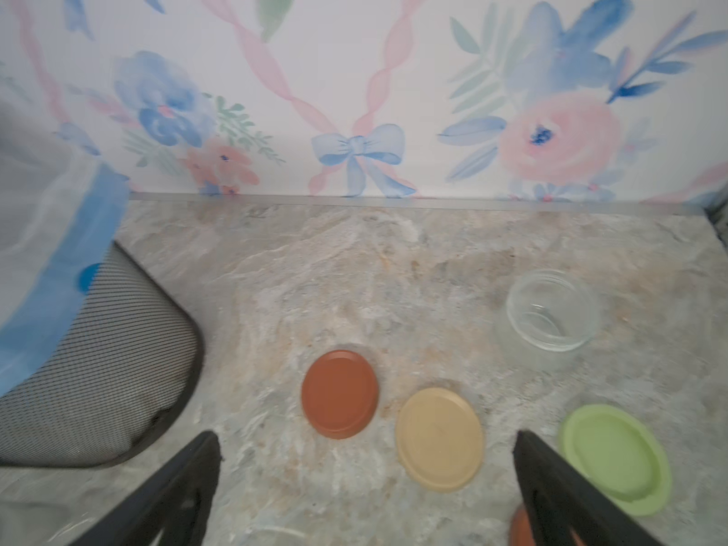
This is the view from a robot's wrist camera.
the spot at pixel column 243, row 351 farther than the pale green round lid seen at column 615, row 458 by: 0.126 metres
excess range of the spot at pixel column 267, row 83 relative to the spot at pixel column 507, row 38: 0.096 metres
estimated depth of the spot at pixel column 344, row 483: 0.293 metres
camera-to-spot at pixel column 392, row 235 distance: 0.458 metres
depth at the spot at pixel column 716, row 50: 0.306 metres
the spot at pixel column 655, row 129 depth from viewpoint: 0.369 metres
